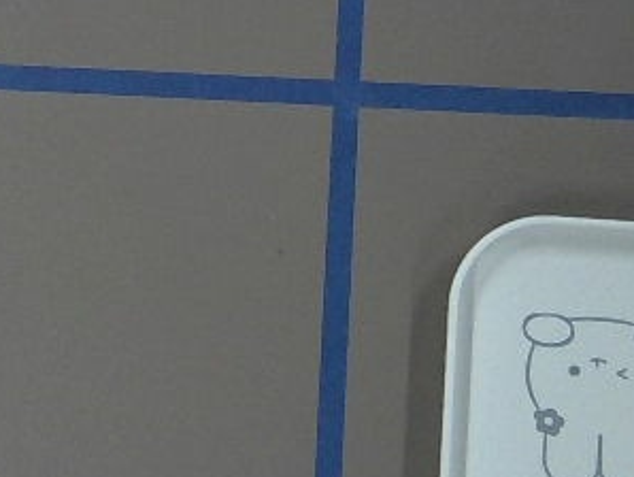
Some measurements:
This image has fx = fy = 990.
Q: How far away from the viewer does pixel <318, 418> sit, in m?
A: Around 0.377 m.
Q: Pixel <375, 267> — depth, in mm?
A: Around 379 mm.
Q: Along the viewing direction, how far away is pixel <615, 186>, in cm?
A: Around 38.3 cm.
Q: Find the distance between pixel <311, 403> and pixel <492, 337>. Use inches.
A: Around 2.8 in.
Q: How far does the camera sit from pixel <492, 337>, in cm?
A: Around 37.9 cm.
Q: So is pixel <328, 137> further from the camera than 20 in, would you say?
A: No.
